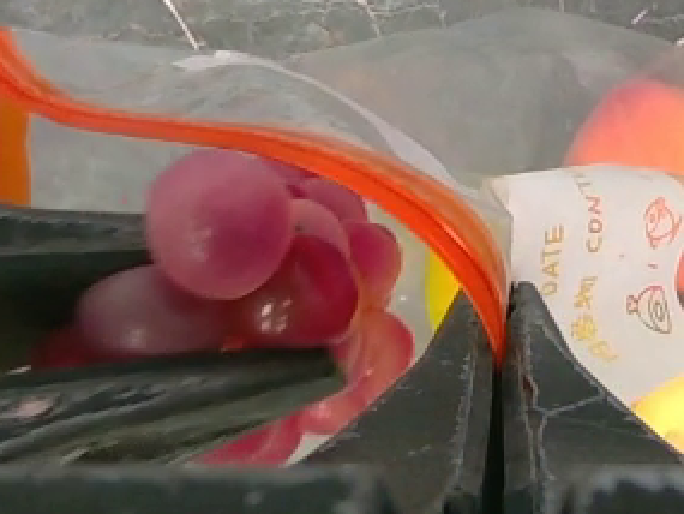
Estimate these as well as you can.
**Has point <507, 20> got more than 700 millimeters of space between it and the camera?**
No.

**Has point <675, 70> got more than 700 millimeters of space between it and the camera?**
No.

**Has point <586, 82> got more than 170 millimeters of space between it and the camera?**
Yes.

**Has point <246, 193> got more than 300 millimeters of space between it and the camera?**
No.

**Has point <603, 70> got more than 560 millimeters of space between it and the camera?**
No.

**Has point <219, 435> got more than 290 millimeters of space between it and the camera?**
No.

